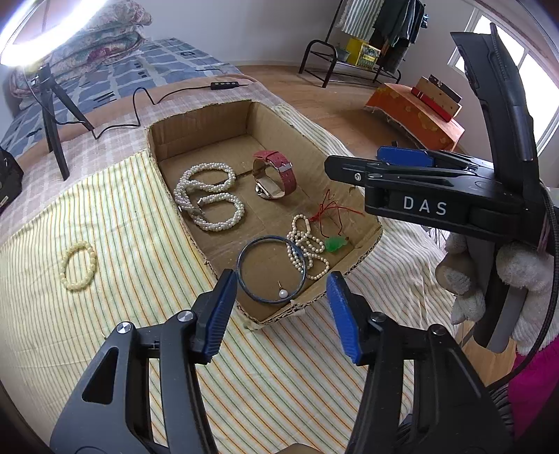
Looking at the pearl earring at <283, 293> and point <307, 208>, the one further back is point <307, 208>.
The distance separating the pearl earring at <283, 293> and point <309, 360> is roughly 0.07 m.
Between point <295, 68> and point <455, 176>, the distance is 2.15 m.
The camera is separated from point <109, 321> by 0.14 m.
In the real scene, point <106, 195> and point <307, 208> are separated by 0.27 m, point to point.
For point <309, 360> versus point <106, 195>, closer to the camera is point <309, 360>.
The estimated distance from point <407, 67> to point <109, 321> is 3.27 m.
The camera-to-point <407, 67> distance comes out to 1.89 m.
